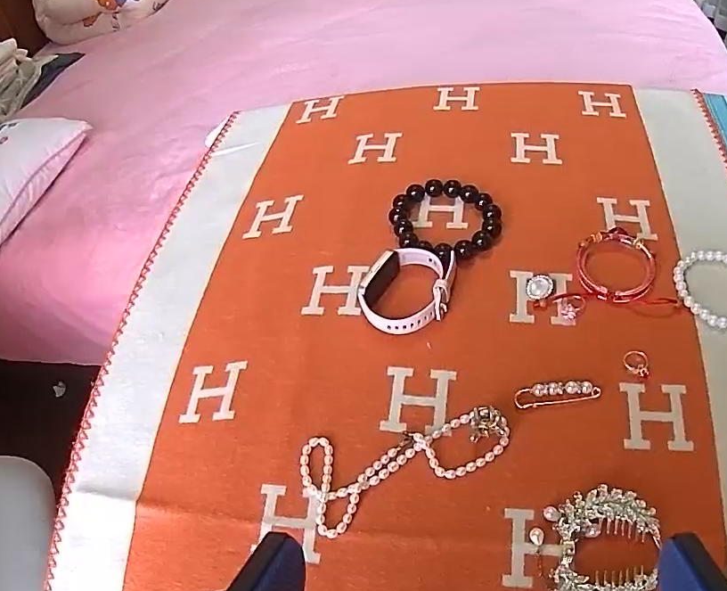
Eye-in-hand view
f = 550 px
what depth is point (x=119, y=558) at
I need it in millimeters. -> about 323 millimeters
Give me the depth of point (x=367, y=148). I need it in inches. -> about 20.8 inches
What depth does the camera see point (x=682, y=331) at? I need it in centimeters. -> about 32.9 centimeters
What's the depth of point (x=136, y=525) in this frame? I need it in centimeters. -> about 33.5 centimeters
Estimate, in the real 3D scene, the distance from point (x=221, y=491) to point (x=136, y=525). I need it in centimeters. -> about 7.2 centimeters
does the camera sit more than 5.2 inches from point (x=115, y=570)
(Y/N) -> Y
